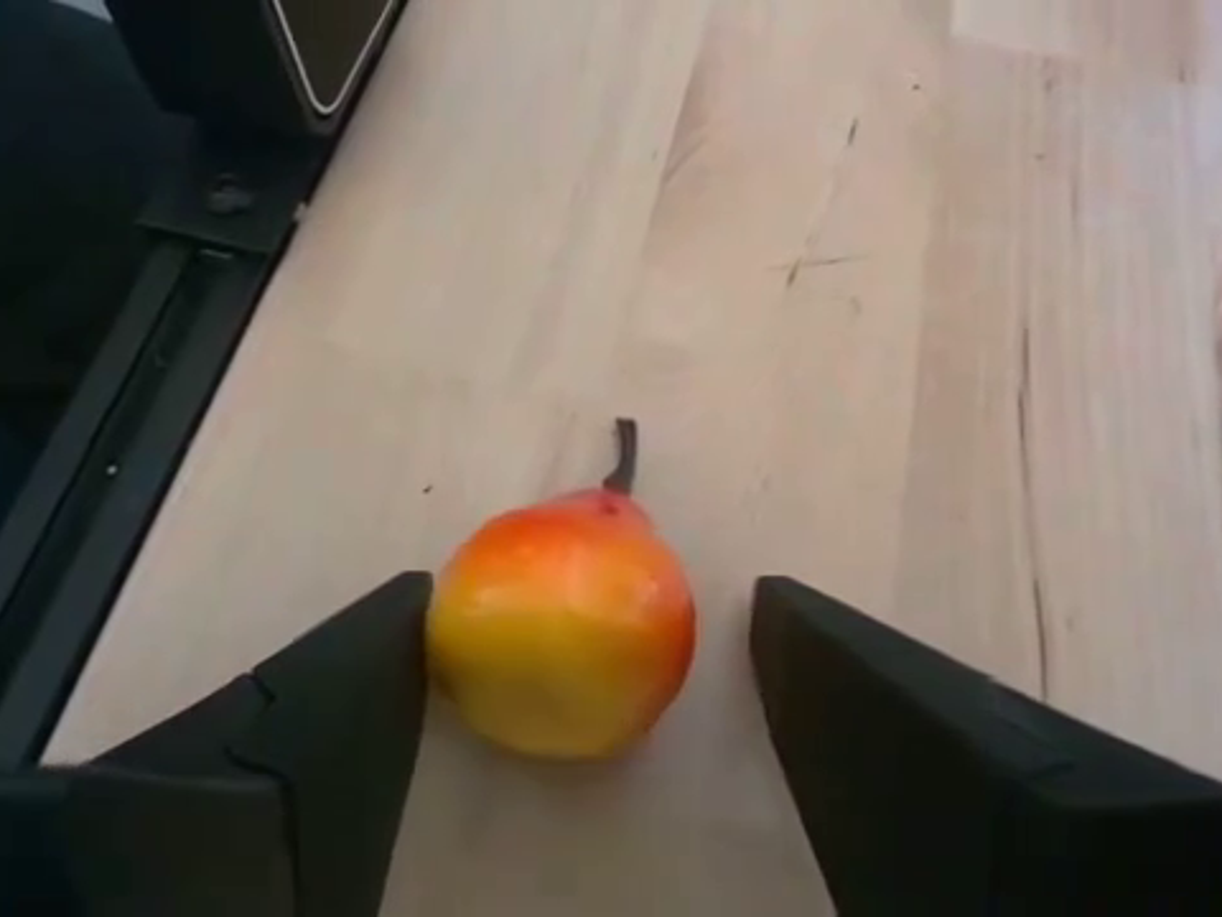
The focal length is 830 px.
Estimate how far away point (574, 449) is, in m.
0.122
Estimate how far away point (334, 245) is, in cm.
13.6
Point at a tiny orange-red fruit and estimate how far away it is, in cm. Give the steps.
Pixel: (563, 612)
Edges: (461, 709), (669, 549)
Size in pixels = √((669 − 461)² + (709 − 549)²) = 262 px
Physical size ≈ 2.9 cm
Depth = focal length × physical size ÷ size in pixels = 830 × 2.9 ÷ 262 = 9.2 cm
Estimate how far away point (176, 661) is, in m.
0.109
